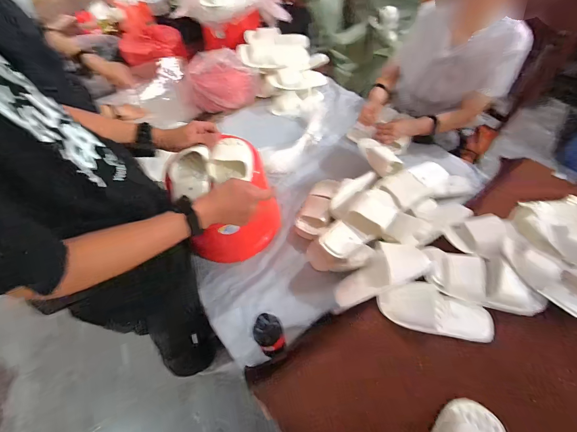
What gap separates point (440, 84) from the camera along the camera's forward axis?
3.766 feet

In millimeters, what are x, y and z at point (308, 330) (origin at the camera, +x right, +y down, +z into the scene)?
(49, 280, 717)

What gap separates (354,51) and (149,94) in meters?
1.150

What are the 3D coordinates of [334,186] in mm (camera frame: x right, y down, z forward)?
(138, -87, 877)

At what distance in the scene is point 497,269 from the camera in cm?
64.5

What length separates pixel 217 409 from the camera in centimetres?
120.1

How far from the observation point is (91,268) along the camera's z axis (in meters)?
0.435

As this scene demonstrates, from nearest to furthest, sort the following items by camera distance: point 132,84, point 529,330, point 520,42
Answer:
point 529,330 < point 520,42 < point 132,84

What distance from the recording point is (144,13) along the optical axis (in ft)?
5.482

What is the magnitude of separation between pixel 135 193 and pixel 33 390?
1325 millimetres

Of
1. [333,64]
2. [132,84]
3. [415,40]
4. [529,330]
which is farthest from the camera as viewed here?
[333,64]

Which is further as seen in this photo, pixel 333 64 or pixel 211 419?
pixel 333 64

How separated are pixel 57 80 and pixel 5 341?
3.929ft

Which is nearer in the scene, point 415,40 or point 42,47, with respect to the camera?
point 42,47

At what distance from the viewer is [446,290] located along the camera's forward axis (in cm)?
65.4

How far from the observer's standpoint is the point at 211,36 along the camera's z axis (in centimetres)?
129.4

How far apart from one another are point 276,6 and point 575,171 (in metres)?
2.237

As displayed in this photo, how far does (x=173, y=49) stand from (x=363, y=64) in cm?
103.3

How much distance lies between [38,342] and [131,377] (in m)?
0.487

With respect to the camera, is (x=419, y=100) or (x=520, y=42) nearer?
(x=520, y=42)

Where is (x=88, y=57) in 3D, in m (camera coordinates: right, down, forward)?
(-0.721, -0.572, 1.061)

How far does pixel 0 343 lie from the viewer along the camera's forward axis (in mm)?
1273

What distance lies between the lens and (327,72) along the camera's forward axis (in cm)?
162.7
